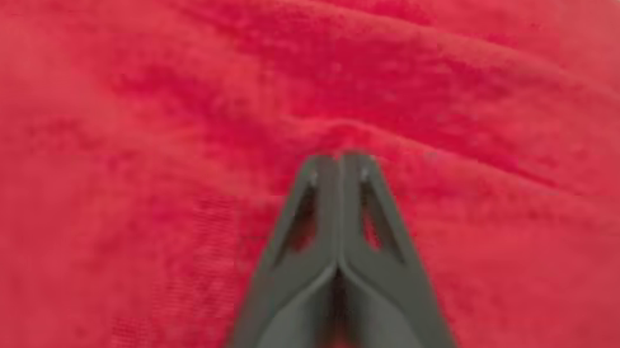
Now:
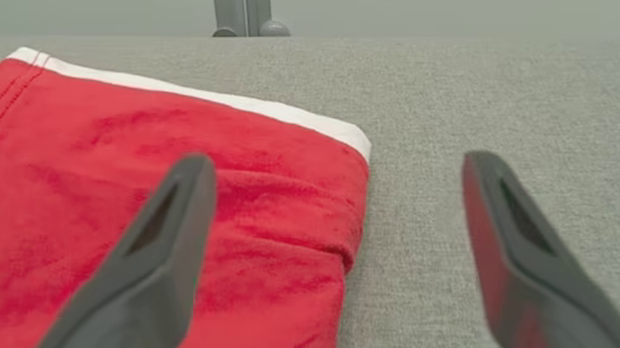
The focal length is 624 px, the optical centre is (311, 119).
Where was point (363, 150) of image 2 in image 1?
out of view
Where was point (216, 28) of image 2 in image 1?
out of view
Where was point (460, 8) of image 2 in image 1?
out of view
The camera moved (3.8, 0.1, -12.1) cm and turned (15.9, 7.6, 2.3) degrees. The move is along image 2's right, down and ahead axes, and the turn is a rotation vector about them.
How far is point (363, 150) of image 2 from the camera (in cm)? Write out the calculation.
In image 1: out of view, so can't triangulate
Depth ~ 28.3 cm
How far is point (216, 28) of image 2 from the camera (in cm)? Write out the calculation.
In image 1: out of view, so can't triangulate
Depth ~ 69.4 cm
